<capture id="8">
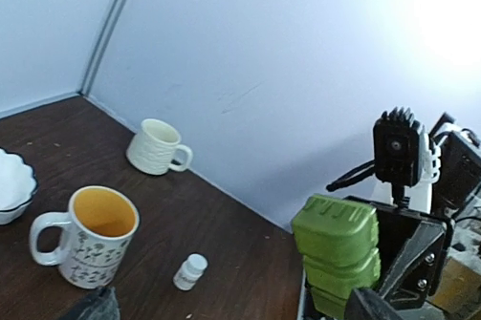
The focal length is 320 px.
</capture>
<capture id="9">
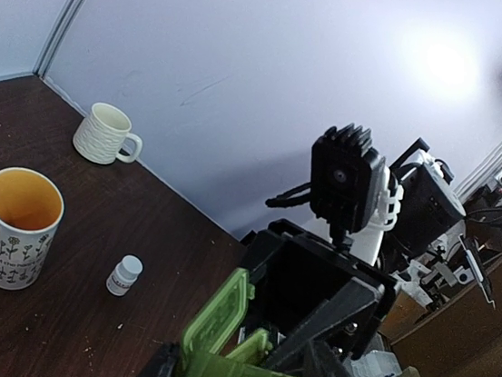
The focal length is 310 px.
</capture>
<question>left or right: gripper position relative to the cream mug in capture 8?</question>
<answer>right</answer>
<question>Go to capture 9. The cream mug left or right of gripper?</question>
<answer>left</answer>
